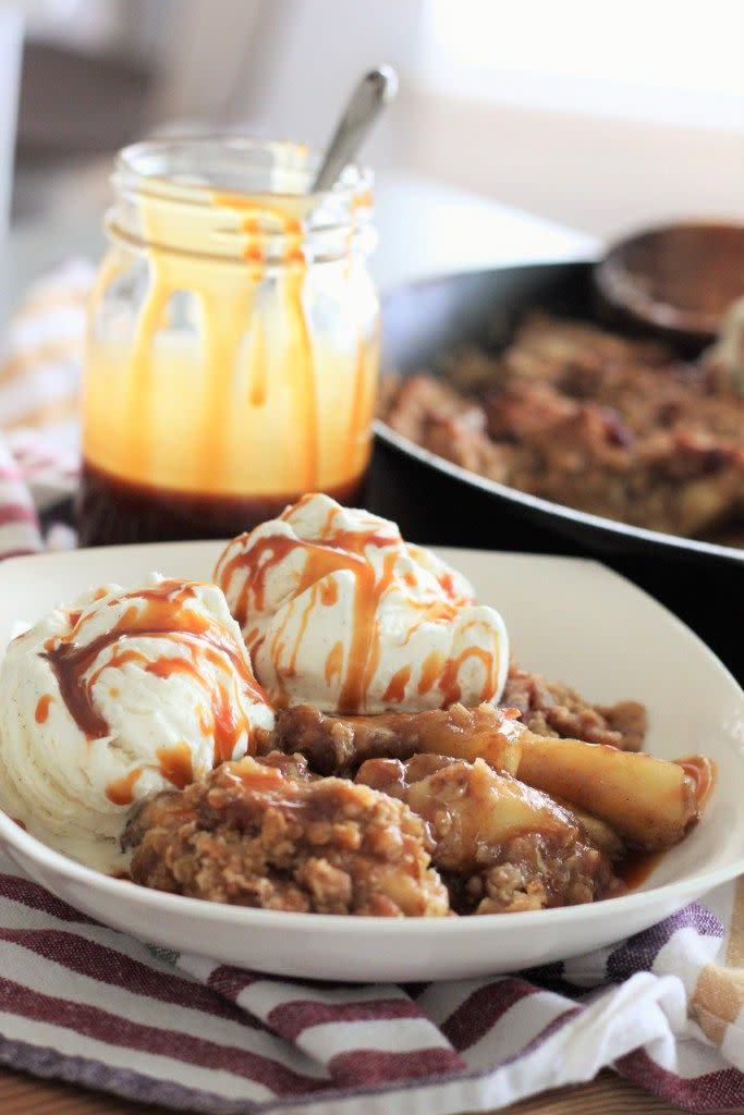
- Before I go further, how long is the scoop of vanilla ice cream at pixel (x=360, y=615)?
- 72 mm
- the glass mason jar how wide
- 80 mm
- Along whichever side is longest, how long is the jar rim?
- 74 mm
- Depth comparison between the scoop of vanilla ice cream at pixel (x=360, y=615) and the metal spoon: which is farther?
- the metal spoon
- Give me the depth of the glass mason jar.
- 643 mm
- What's the length of the vector from the metal spoon at pixel (x=356, y=123) to the glass mason jar at pixel (x=226, y=340)?
- 69 mm
